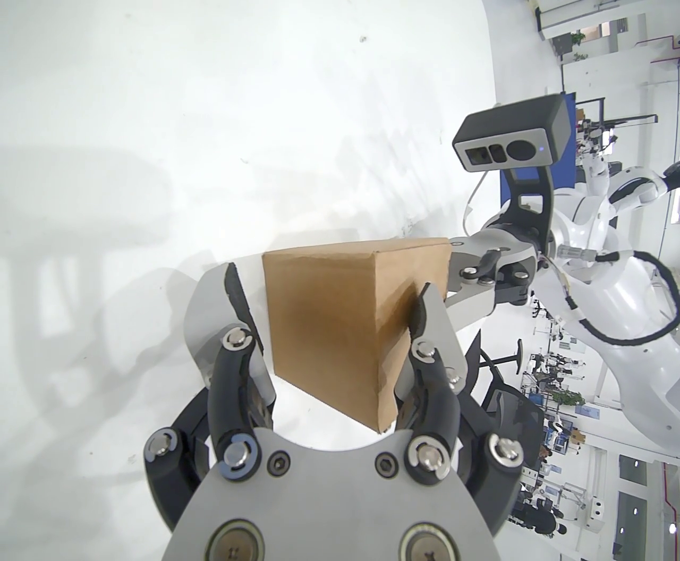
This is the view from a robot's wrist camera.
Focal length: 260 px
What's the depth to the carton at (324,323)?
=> 123 millimeters
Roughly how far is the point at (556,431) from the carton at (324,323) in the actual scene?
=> 8114 millimeters
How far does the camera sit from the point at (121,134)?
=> 99 millimeters
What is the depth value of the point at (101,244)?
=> 99 millimeters
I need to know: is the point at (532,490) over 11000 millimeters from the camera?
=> no
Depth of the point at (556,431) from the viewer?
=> 5438 millimeters
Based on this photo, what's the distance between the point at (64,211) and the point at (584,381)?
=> 8250 millimeters
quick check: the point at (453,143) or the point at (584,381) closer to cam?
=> the point at (453,143)
